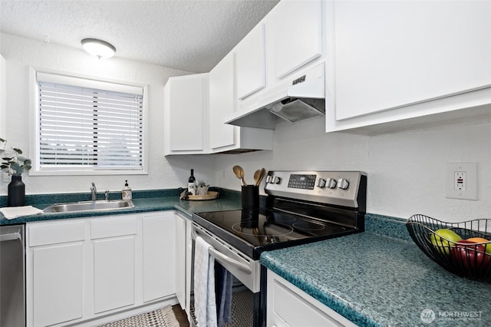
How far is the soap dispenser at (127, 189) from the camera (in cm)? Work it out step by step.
Endpoints: (127, 180), (127, 200)
Actual span ≈ 19.4 cm
Apparent span = 200 − 180 = 20 px
Focal length ≈ 240 px
Depth = focal length × actual span / apparent span = 240 × 19.4 / 20 = 232.8 cm
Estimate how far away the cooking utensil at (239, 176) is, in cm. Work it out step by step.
Endpoints: (235, 165), (245, 186)
Actual span ≈ 19.5 cm
Apparent span = √((245 − 235)² + (186 − 165)²) = 23 px
Depth = focal length × actual span / apparent span = 240 × 19.5 / 23 = 203.5 cm
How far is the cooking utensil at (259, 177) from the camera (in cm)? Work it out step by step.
Endpoints: (264, 168), (254, 185)
Actual span ≈ 15.3 cm
Apparent span = √((264 − 254)² + (185 − 168)²) = 20 px
Depth = focal length × actual span / apparent span = 240 × 15.3 / 20 = 183.6 cm
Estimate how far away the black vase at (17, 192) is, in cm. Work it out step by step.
Endpoints: (16, 175), (16, 206)
Actual span ≈ 24.4 cm
Apparent span = 206 − 175 = 31 px
Depth = focal length × actual span / apparent span = 240 × 24.4 / 31 = 188.9 cm
